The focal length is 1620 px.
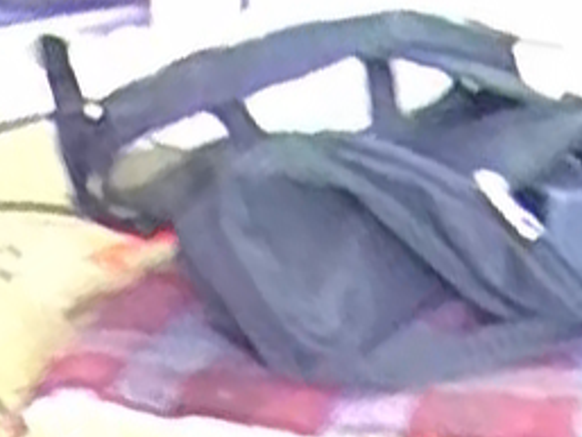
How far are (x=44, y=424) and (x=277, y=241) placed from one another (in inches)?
4.57

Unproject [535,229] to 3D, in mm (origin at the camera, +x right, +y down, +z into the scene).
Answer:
(93, 5, 635)

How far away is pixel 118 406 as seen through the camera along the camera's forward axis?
2.036 feet

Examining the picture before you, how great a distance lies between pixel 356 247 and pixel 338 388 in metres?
0.057

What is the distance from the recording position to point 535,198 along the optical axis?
2.132 feet

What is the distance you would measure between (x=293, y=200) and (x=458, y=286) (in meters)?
0.080

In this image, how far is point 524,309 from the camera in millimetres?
653

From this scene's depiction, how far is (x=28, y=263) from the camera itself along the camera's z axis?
82.1 cm

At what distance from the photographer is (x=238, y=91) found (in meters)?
0.686

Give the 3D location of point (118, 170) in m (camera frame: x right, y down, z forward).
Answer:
(-0.078, -0.022, 0.737)

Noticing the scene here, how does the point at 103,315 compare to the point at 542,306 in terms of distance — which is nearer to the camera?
the point at 542,306

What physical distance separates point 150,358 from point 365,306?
0.316 feet

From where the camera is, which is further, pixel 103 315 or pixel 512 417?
pixel 103 315

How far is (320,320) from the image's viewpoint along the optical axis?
61.2cm

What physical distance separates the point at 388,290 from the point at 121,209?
0.181m

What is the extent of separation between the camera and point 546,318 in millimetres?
655

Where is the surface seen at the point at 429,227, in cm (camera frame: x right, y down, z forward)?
(5.3, 0.4, 63.1)

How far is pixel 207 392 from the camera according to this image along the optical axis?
0.629 meters

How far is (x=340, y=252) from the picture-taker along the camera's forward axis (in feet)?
2.018

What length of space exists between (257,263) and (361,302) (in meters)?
0.046
